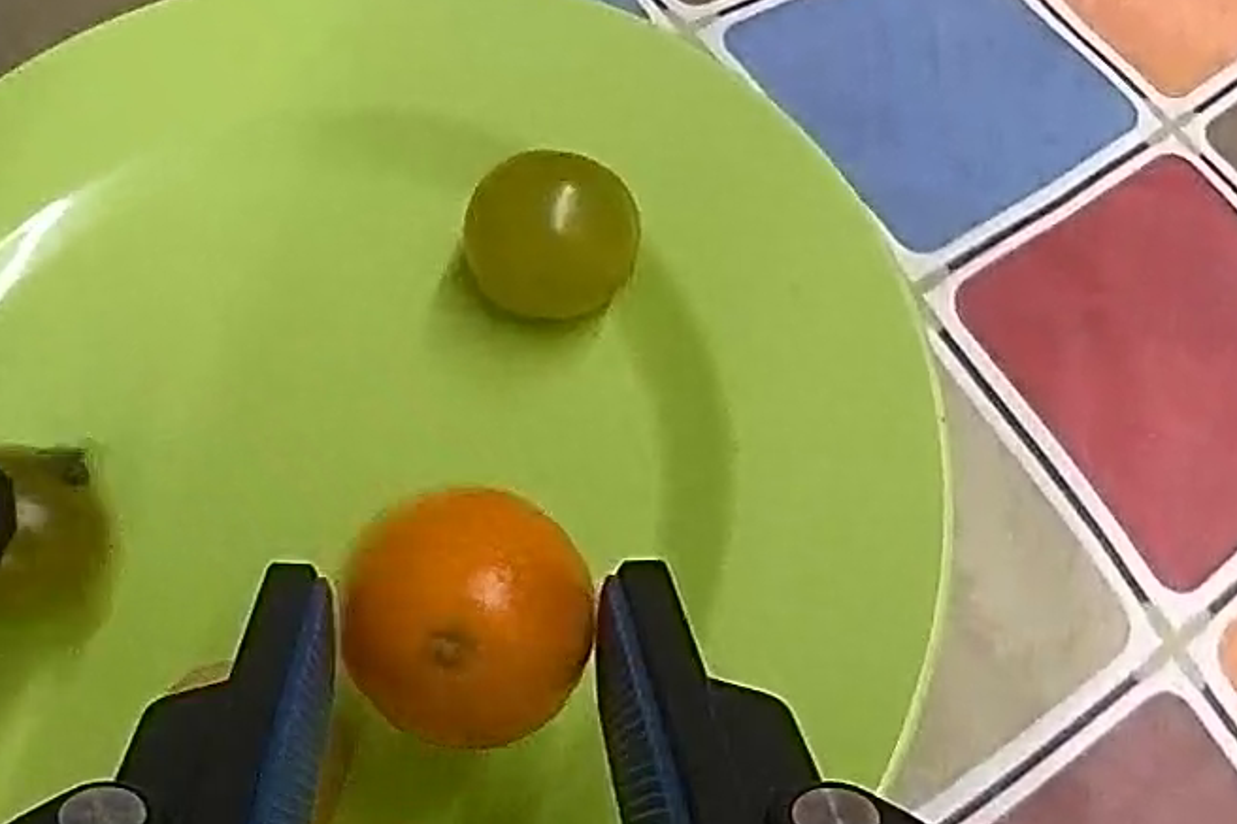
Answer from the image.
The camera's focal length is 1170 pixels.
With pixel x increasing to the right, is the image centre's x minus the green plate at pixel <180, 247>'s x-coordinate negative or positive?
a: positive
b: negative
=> a
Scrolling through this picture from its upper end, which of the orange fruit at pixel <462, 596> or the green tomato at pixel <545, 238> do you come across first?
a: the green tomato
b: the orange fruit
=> a
